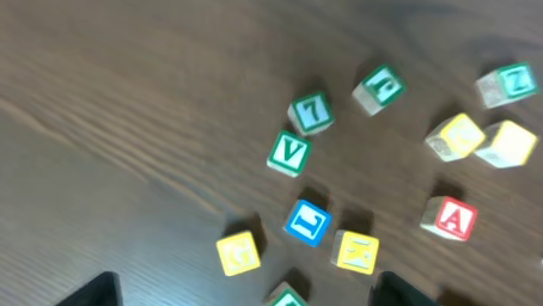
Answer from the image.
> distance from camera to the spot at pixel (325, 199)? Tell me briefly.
Measured from the camera, the spot at pixel (325, 199) is 14.3 inches away.
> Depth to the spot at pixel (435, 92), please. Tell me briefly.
The spot at pixel (435, 92) appears at a camera distance of 15.2 inches.
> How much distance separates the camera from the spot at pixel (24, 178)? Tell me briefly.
The camera sees the spot at pixel (24, 178) at a depth of 13.7 inches.
